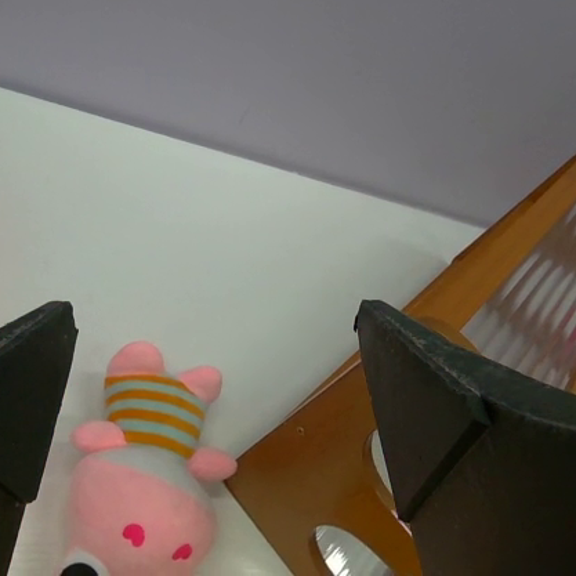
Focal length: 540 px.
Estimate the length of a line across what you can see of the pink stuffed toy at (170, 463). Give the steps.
Physical size ≈ 12.5 cm
Endpoints: (83, 457), (235, 469)
Size in pixels = sqrt((235 - 83)^2 + (469 - 457)^2) = 152 px
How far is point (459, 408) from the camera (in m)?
0.09
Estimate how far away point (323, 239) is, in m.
0.72
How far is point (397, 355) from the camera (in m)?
0.12
